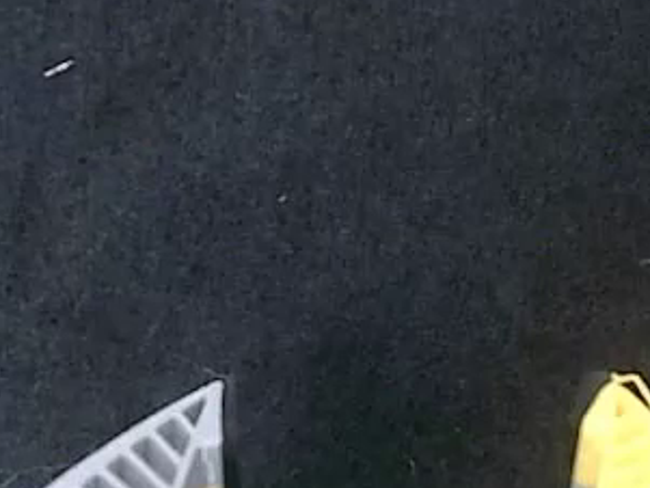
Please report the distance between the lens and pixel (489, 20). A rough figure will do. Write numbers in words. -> Sixteen centimetres.
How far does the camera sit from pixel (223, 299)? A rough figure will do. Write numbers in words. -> Fifteen centimetres.
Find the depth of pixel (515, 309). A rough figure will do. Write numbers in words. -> Sixteen centimetres.
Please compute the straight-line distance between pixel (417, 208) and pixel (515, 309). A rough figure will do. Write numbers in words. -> Two centimetres.
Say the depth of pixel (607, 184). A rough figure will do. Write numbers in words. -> Sixteen centimetres.
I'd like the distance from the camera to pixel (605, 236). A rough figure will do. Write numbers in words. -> Sixteen centimetres.
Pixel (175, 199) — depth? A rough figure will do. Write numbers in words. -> Fifteen centimetres.
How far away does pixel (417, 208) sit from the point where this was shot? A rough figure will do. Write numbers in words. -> Sixteen centimetres.
